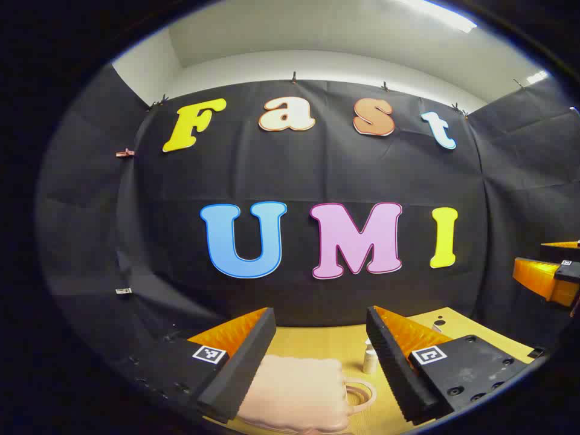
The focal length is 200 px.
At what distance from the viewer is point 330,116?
28.80 inches

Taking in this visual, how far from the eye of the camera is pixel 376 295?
69.1cm

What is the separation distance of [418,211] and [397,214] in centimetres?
10.4

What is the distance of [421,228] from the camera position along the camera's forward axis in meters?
0.67

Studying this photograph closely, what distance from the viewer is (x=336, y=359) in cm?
47.7

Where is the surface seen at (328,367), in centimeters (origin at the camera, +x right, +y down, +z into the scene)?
(8.9, 54.3, 43.9)

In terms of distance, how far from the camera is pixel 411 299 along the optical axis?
2.202ft

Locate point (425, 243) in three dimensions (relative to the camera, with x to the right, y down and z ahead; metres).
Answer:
(0.557, 0.125, 0.666)

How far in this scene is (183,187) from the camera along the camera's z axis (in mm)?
784

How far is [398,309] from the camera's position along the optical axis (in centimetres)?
68.0

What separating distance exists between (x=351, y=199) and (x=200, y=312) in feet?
2.98

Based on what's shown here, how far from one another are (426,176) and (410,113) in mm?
396

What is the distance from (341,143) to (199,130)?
685 millimetres

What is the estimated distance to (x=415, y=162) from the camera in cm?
68.4
